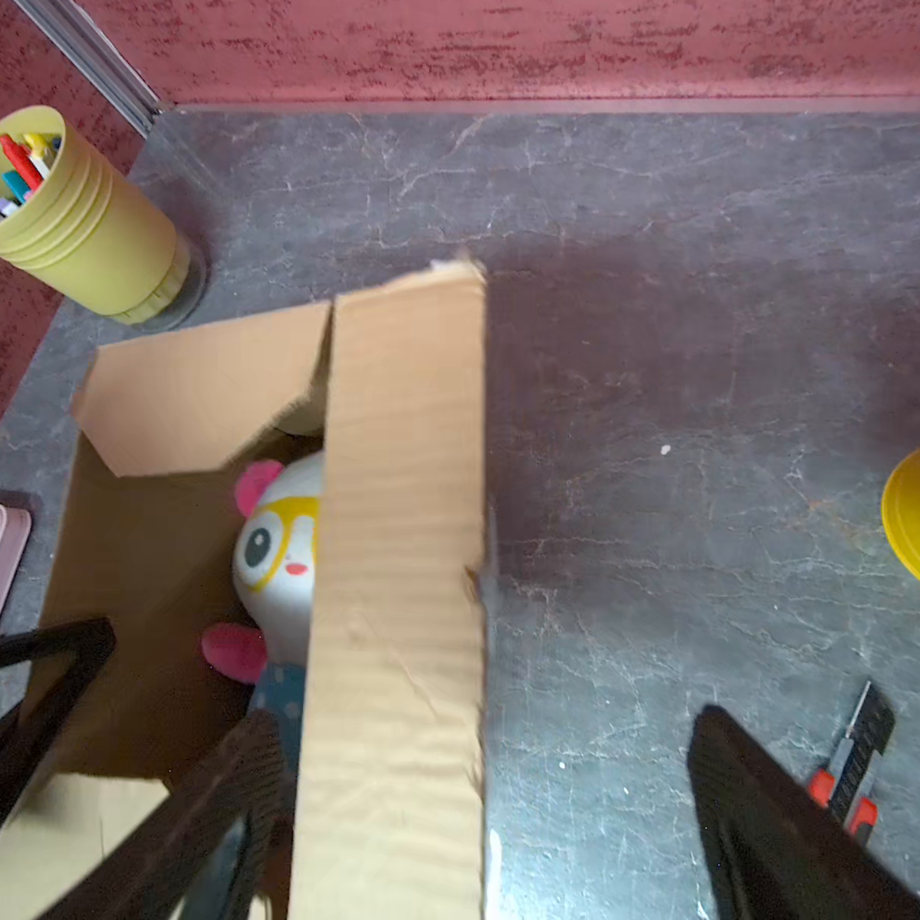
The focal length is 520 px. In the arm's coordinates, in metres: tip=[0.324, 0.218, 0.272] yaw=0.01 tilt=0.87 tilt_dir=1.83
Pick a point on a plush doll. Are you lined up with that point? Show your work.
Plush doll: pixel (259, 656)
Where the gripper would land if lowered straight down: (588, 685)
Gap right in the image ≈ -0.176 m
Gap up in the image ≈ 0.017 m
Image right, in the arm's axes = (cos(yaw), sin(yaw)) = (cos(0.01), sin(0.01)) = (1.000, 0.010)
Image up, in the arm's axes = (-sin(yaw), cos(yaw)) = (-0.010, 1.000)
Move = gap right × image right + gap up × image up = -0.176 × (1.000, 0.010) + 0.017 × (-0.010, 1.000) = (-0.176, 0.015) m
New position = tip + move = (0.324, 0.218) + (-0.176, 0.015) = (0.148, 0.233) m
Distance to move = √((-0.176)² + 0.015²) = 0.177 m
Lined up (within 0.02 m)? 0.177 ≥ 0.02, so no
